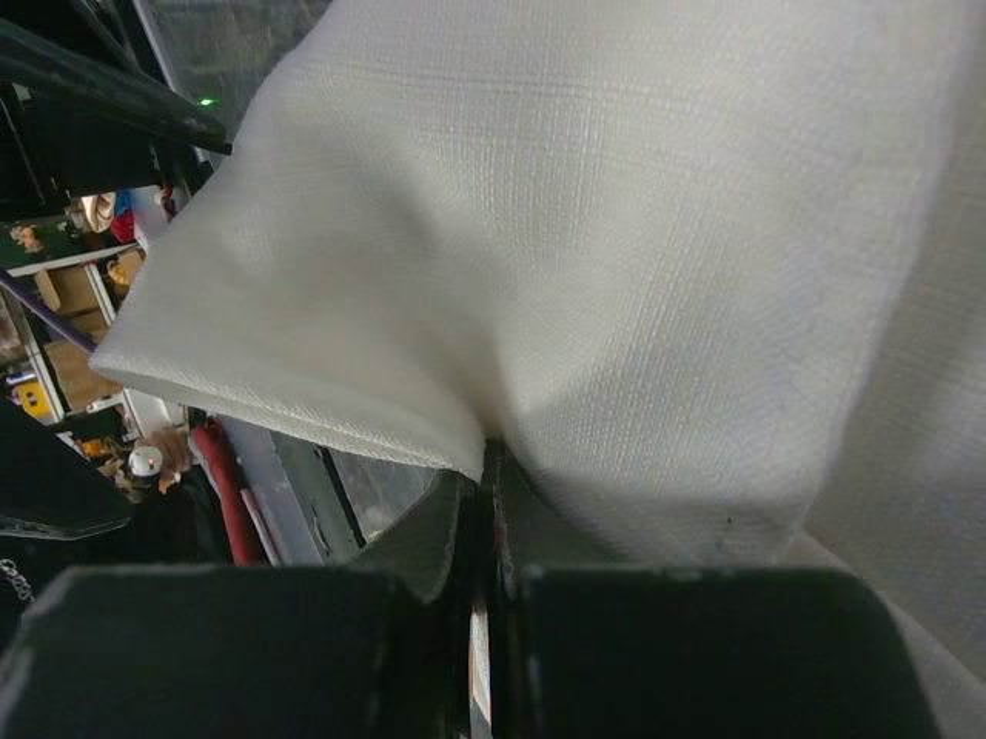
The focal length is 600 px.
from the fingertips, is the cloth at (x=658, y=245) under 0.05 metres away
No.

